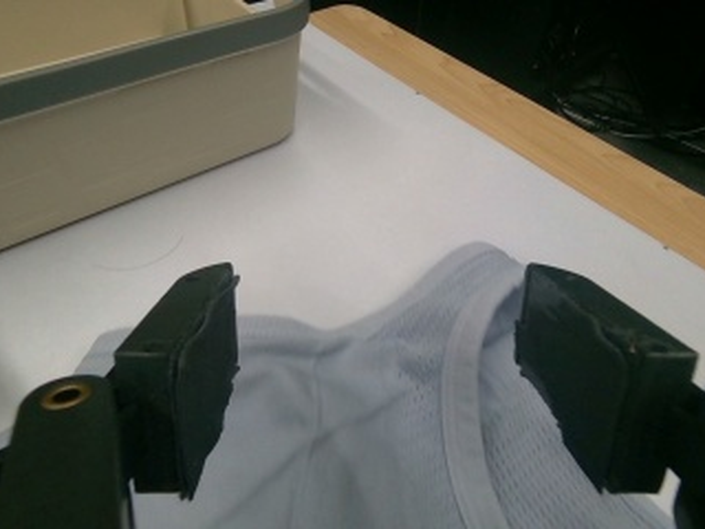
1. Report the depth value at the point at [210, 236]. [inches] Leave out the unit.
10.2
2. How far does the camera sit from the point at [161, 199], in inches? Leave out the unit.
10.7
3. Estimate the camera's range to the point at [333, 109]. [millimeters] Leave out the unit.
345
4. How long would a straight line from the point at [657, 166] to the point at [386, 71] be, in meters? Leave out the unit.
1.363
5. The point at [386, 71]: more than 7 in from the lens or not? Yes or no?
Yes.
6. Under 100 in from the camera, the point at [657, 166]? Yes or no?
Yes.
